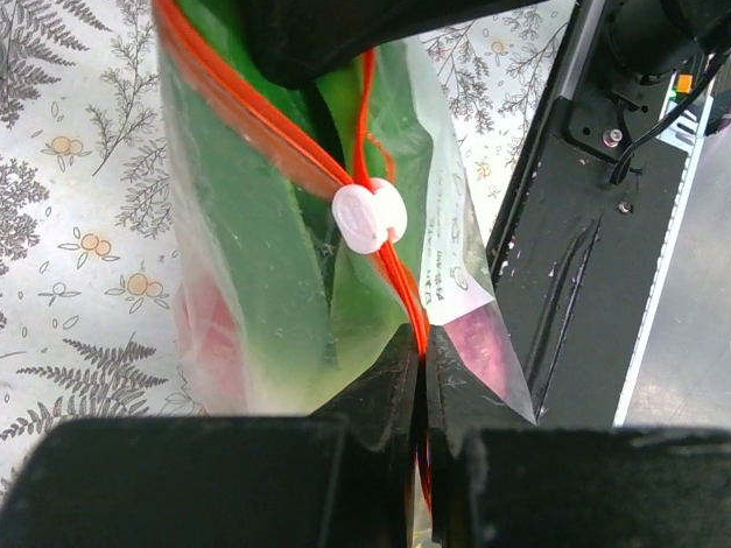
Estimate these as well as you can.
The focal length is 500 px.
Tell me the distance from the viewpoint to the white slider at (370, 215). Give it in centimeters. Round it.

11 centimetres

